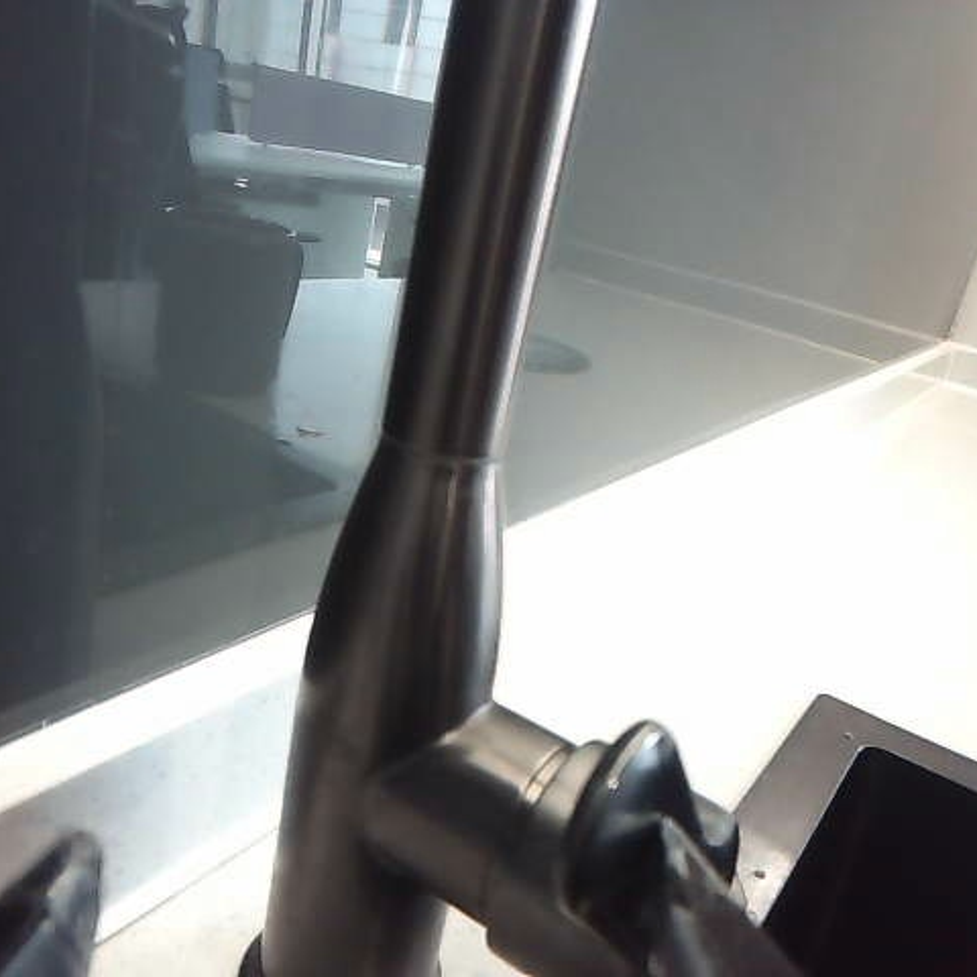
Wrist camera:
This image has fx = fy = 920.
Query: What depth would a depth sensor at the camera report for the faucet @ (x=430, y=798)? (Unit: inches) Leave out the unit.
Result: 7
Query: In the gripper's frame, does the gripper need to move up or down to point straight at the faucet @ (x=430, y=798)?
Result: down
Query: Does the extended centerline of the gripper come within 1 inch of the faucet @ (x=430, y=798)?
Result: No.
